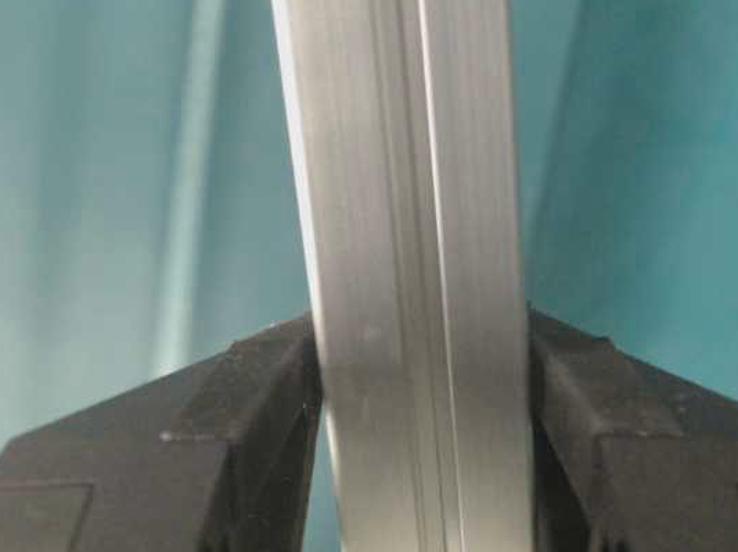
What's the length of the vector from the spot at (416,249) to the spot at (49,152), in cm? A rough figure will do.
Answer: 39 cm
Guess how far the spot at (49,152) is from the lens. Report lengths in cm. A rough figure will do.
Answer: 47 cm
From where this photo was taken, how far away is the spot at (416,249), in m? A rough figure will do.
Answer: 0.12 m
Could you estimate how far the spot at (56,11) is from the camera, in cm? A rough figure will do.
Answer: 45 cm
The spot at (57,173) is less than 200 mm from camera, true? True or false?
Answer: false
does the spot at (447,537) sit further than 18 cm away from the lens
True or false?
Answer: false
